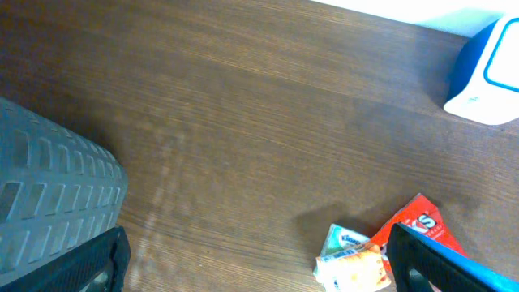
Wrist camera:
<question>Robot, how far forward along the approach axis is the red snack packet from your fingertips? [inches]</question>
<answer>8 inches</answer>
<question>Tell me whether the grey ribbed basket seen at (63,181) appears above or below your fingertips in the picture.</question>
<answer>Above</answer>
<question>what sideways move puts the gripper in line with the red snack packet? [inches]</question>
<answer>Right by 9 inches</answer>
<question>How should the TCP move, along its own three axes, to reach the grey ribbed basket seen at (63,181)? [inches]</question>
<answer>Left by 7 inches; down by 2 inches; forward by 5 inches</answer>
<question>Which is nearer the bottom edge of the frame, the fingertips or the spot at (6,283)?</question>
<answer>The spot at (6,283)</answer>
